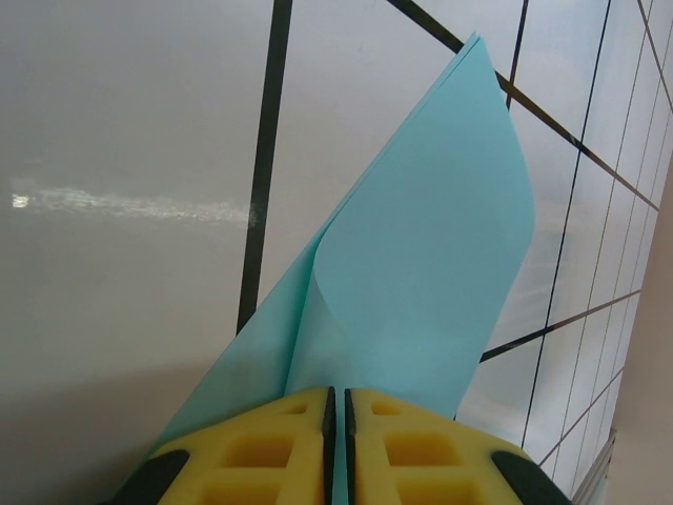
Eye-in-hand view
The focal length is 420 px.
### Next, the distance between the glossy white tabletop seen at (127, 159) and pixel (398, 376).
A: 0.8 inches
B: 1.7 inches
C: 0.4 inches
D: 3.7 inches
D

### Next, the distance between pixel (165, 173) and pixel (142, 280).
0.7 inches.

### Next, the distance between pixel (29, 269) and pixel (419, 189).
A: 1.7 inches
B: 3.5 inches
B

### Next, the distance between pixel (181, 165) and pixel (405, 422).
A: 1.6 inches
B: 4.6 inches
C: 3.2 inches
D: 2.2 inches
D

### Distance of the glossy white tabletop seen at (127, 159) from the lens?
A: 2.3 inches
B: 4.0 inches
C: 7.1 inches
A

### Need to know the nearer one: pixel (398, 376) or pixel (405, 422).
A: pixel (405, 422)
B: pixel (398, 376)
A

